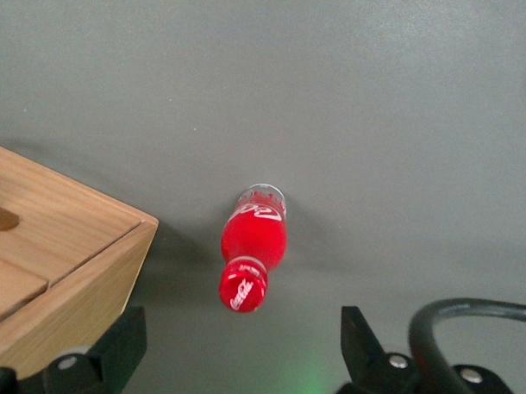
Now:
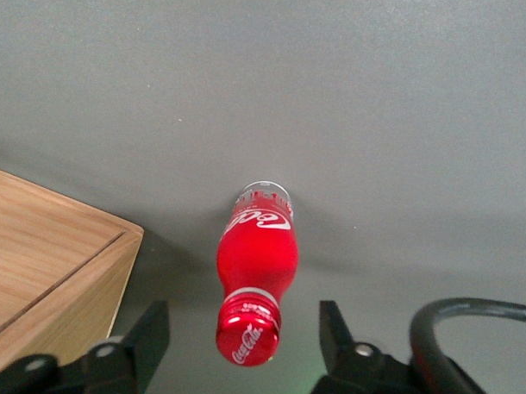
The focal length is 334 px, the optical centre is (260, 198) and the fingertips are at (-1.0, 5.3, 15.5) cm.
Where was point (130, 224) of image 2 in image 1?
[147, 216]
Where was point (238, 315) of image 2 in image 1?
[235, 273]
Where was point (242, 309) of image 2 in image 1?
[239, 268]
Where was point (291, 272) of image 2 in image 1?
[280, 253]
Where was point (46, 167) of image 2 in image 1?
[79, 164]
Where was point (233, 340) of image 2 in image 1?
[231, 291]
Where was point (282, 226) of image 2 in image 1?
[274, 217]
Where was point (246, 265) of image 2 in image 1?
[243, 242]
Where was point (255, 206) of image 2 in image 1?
[254, 202]
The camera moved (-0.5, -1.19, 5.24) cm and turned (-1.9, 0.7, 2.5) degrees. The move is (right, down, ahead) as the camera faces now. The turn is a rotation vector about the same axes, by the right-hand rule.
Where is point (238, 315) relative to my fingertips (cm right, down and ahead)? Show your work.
Match in image 1: (235, 273)
Lens distortion: small
With the camera's turn undone = (235, 273) rotated by (1.9, -0.7, -2.5) degrees = (234, 263)
Disparity in y = 263 − 315 = -52 px
Pixels from centre = 263 − 198 = 65 px
Depth = (focal length × move down − pixels from centre × move ahead) / disparity = (334 × (-1.19) − 65 × 5.24) / (-52) = (-397.46 − 340.6) / (-52) = -738.06 / (-52) = 14.2 cm
Right of the camera = (x − centre x) × depth / focal length = (238 − 260) × 14.2 / 334 = -0.9 cm
Down from the camera = (y − centre y) × depth / focal length = (315 − 198) × 14.2 / 334 = 5.0 cm
From the fingertips = (right, down, depth) − fingertips = (-0.9, 5.0, 14.2) − (-1.0, 5.3, 15.5) = (0.1, -0.3, -1.3) cm
Is that point where the fingertips would close? yes
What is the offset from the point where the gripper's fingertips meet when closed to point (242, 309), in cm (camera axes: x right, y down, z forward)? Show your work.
Match in image 1: (239, 268)
Lens distortion: small
With the camera's turn undone = (239, 268) rotated by (1.9, -0.7, -2.5) degrees = (238, 257)
Disparity in y = 257 − 309 = -52 px
Pixels from centre = 257 − 198 = 59 px
Depth = (focal length × move down − pixels from centre × move ahead) / disparity = (334 × (-1.19) − 59 × 5.24) / (-52) = (-397.46 − 309.16) / (-52) = -706.62 / (-52) = 13.6 cm
Right of the camera = (x − centre x) × depth / focal length = (242 − 260) × 13.6 / 334 = -0.7 cm
Down from the camera = (y − centre y) × depth / focal length = (309 − 198) × 13.6 / 334 = 4.5 cm
From the fingertips = (right, down, depth) − fingertips = (-0.7, 4.5, 13.6) − (-1.0, 5.3, 15.5) = (0.3, -0.8, -1.9) cm
Is that point where the fingertips would close? maybe
